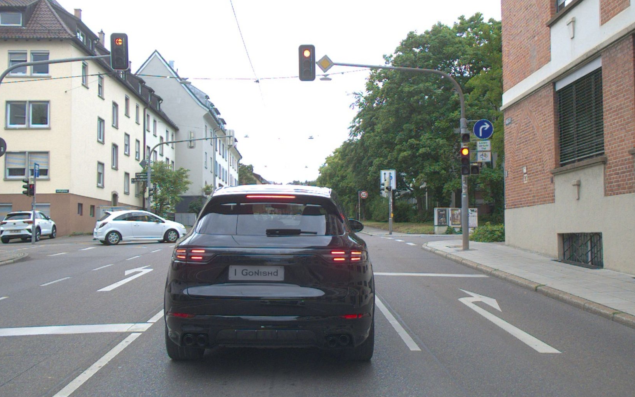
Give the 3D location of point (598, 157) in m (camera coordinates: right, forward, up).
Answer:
(6.27, 13.96, 0.88)

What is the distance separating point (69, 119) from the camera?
3705cm

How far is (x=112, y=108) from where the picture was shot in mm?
45012

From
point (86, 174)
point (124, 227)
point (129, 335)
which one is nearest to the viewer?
point (129, 335)

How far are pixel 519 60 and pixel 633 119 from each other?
678 centimetres

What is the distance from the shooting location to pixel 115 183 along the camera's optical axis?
45.7 meters

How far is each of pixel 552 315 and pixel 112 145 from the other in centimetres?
4067

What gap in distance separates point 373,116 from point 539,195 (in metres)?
34.8

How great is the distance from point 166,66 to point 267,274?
2636 inches

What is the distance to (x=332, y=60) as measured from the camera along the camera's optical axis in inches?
767

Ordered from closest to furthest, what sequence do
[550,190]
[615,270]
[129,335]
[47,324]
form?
1. [129,335]
2. [47,324]
3. [615,270]
4. [550,190]

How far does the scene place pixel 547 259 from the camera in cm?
1570

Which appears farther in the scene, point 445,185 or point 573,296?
point 445,185

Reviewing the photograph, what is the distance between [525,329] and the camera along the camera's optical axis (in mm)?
7794

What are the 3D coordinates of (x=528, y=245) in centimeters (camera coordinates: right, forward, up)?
(611, 1808, -129)

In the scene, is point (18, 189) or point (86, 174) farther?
point (86, 174)

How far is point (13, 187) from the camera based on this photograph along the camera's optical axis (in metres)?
36.7

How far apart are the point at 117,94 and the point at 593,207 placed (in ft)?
129

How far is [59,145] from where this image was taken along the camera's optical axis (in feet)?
121

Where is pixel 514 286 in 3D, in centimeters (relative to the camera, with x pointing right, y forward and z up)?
(380, 1208, -161)

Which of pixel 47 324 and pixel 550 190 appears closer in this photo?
pixel 47 324

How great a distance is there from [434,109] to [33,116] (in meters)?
28.2

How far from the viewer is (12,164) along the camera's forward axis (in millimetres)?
36827
